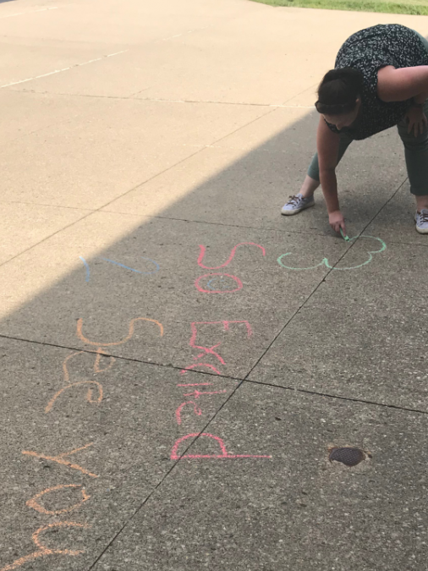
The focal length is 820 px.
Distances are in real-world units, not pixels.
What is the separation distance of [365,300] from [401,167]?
2.52 meters

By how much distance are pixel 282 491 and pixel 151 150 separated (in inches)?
192

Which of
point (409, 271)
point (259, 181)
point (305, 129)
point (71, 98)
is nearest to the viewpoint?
point (409, 271)

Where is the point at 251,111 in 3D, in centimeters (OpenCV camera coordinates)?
(39, -175, 850)

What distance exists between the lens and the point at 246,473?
3.04m

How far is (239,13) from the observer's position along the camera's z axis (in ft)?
50.2

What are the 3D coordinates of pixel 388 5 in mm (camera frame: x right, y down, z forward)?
(3309, -5250, 15988)

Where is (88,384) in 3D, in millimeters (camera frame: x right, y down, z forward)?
(-564, 446, 3686)

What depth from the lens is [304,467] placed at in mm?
3053

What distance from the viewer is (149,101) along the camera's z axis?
9.08 m

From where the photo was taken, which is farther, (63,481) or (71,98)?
(71,98)

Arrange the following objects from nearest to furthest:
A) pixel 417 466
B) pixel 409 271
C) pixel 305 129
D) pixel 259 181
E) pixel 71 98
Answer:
pixel 417 466
pixel 409 271
pixel 259 181
pixel 305 129
pixel 71 98

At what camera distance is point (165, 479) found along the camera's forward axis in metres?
3.03

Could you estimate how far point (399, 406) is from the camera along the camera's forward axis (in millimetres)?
3410

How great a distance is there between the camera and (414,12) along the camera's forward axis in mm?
15390

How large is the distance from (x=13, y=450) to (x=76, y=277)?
5.63ft

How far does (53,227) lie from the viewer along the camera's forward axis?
18.5ft

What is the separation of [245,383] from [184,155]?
3.89 m

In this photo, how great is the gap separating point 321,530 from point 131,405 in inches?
43.9

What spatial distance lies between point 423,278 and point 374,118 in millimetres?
940

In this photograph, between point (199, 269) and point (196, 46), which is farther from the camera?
point (196, 46)

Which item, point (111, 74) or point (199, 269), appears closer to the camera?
point (199, 269)

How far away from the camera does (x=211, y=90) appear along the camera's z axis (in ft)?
31.2
